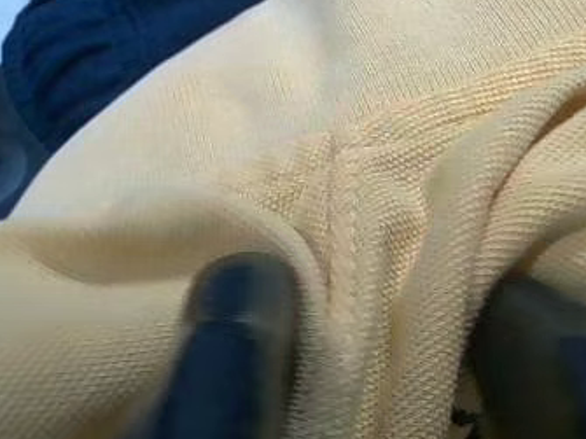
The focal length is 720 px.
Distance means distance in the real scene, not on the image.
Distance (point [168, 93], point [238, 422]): 0.101 m
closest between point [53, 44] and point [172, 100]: Point [172, 100]
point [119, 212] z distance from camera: 0.114 m
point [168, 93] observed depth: 0.152 m
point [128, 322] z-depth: 0.096 m
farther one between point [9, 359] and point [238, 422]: Point [9, 359]
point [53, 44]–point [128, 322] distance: 0.115 m
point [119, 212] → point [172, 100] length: 0.042 m
